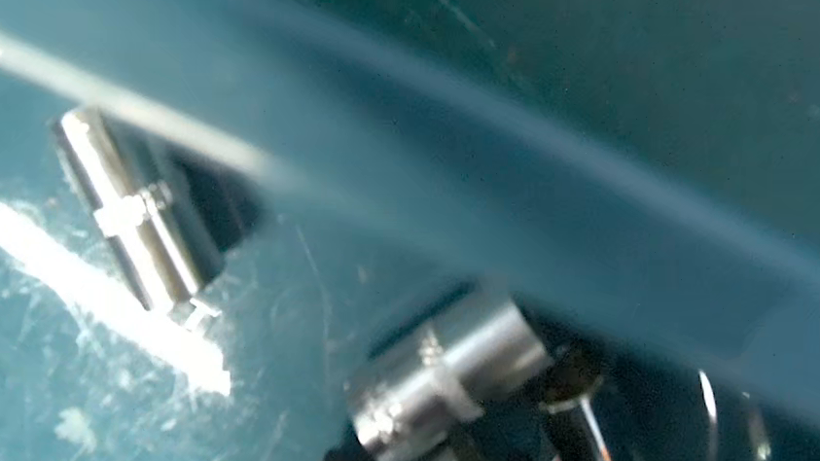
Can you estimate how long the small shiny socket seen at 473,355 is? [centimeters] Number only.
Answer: 2.7
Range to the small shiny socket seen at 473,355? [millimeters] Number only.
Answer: 84
